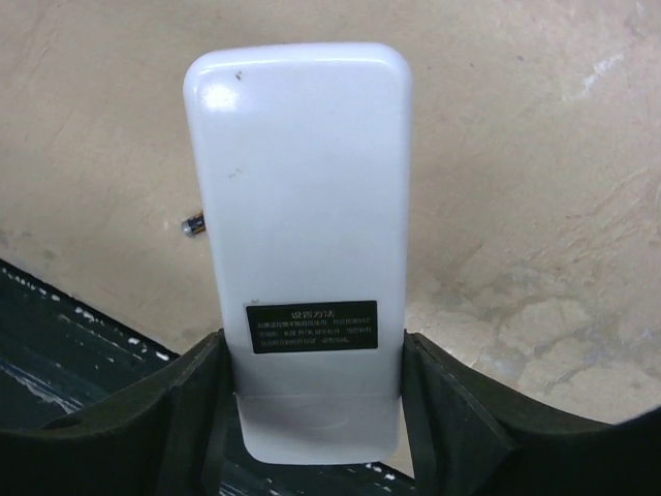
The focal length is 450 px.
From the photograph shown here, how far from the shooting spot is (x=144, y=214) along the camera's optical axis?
258 mm

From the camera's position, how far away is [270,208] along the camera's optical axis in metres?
0.112

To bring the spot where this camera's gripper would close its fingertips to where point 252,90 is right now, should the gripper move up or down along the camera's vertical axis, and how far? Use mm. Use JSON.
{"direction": "up", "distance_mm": 63}

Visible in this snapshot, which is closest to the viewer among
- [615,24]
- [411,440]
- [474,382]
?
[474,382]

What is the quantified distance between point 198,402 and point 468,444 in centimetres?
5.6

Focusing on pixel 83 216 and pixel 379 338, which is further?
pixel 83 216

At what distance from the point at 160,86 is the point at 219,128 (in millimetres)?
166

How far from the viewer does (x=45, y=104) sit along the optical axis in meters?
0.256

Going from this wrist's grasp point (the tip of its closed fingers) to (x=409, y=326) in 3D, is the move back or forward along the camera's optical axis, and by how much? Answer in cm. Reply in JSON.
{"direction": "forward", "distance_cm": 9.5}

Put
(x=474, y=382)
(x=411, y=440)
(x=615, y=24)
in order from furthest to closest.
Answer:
(x=615, y=24) > (x=411, y=440) > (x=474, y=382)

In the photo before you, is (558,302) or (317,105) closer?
(317,105)

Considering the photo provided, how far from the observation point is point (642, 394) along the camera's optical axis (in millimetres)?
228

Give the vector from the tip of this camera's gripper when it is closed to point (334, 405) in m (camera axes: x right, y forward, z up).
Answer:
(0.005, -0.009, -0.021)

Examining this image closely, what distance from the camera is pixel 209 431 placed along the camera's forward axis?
10.6 cm

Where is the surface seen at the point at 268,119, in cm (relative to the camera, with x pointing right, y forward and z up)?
(-1.4, 10.3, 2.9)

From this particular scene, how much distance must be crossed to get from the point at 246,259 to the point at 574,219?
0.175 meters

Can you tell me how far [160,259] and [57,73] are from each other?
120 mm

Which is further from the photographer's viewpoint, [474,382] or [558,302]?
[558,302]

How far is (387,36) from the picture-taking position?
8.66 inches

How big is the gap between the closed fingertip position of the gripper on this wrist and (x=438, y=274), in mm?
107

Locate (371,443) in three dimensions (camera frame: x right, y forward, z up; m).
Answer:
(0.013, 0.146, -0.064)

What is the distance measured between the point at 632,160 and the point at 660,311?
2.98 inches

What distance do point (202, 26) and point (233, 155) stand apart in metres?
0.164

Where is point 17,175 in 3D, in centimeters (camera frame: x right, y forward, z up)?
(-19.0, 26.7, 4.4)

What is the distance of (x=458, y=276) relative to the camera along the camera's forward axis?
0.234 metres

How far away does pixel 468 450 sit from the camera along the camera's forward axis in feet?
0.256

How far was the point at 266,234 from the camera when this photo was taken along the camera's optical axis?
11.5 centimetres
